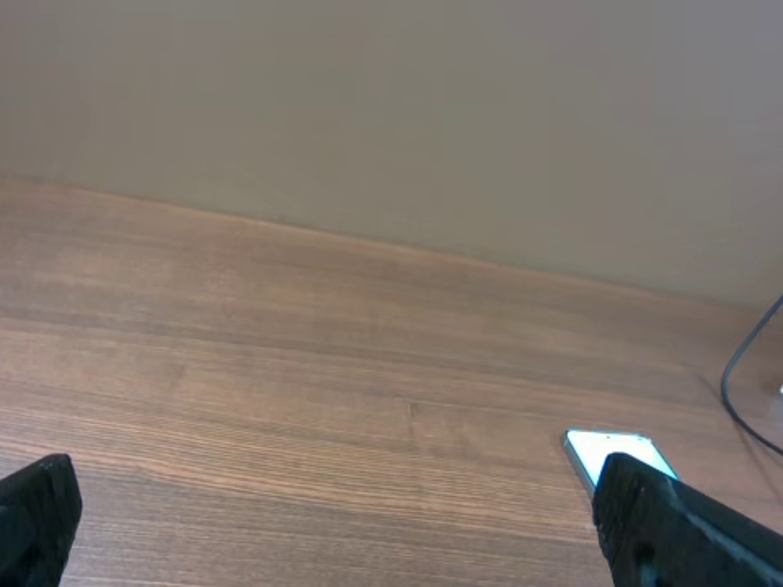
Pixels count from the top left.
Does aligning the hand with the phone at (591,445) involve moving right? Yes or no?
yes
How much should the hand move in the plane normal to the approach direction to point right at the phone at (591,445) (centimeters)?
17.8 cm right, 18.9 cm down
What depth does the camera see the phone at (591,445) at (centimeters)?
approximately 37.4 cm
